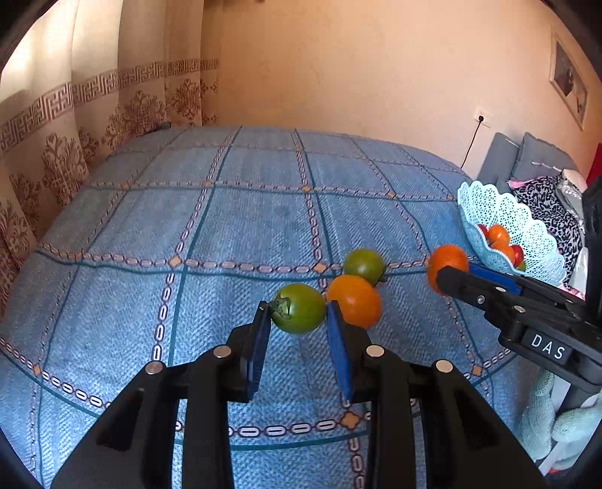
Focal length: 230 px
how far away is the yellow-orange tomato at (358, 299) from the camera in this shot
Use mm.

154 millimeters.

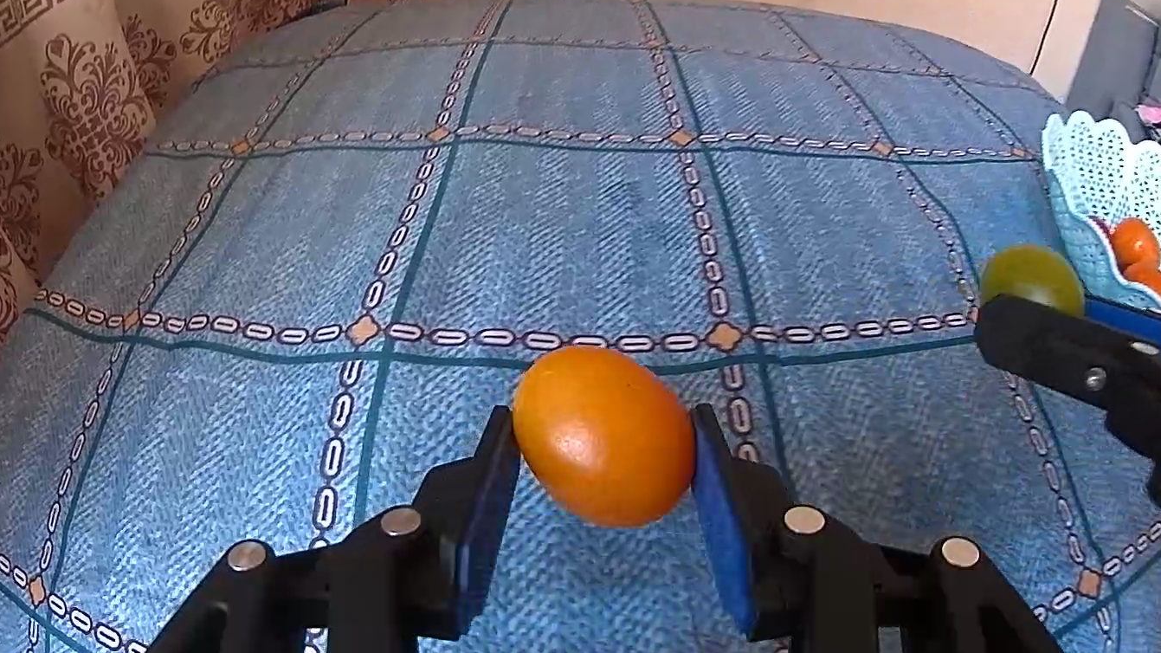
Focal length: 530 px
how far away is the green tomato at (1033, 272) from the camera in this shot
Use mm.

105 millimeters.

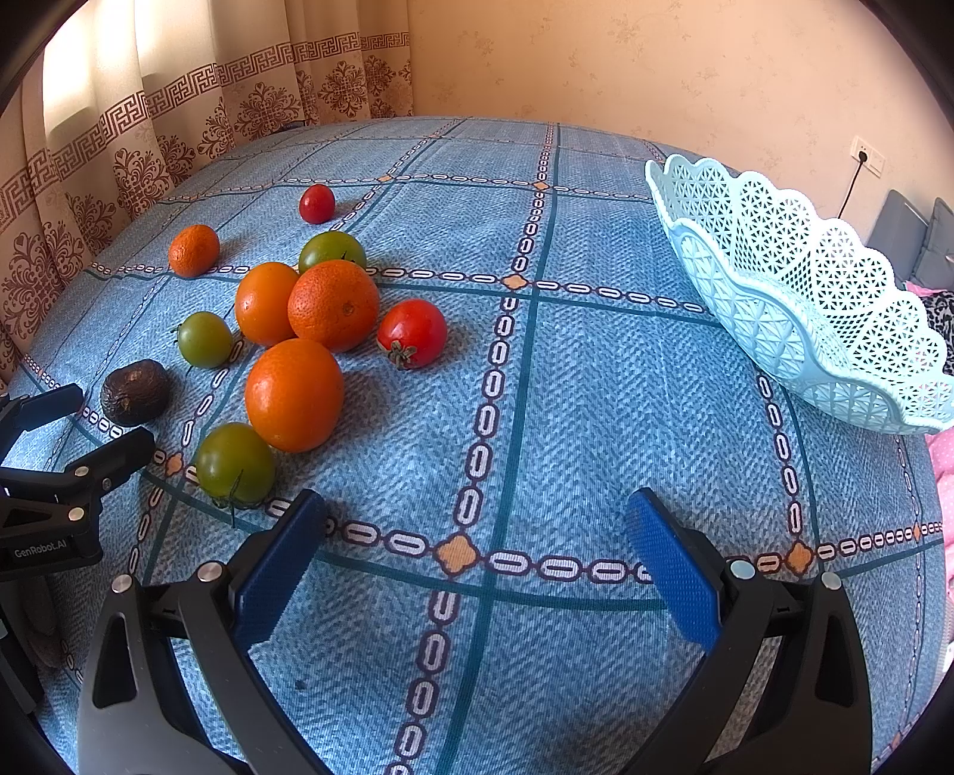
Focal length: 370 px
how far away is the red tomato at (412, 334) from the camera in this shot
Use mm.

132 millimeters.

